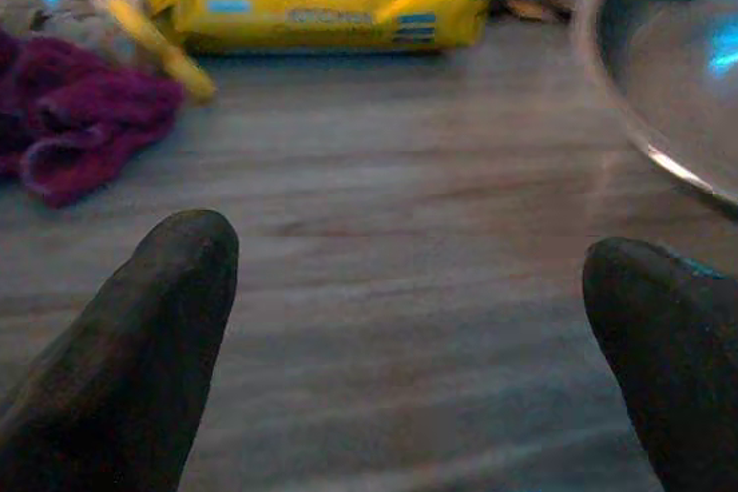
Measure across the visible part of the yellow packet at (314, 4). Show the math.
Real size ≈ 24.7 cm
Endpoints: (151, 4), (487, 4)
Size in pixels = 487 - 151 = 336 px
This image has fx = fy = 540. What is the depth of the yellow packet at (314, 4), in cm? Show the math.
Distance from the camera = focal length * real size / size in pixels = 540 * 24.7 / 336 = 39.7 cm
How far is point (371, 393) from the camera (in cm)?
14.8
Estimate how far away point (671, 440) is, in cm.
7.5
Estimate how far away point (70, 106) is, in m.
0.235
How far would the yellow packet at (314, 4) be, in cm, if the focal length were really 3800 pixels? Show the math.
Distance from the camera = focal length * real size / size in pixels = 3800 * 24.7 / 336 = 279.3 cm
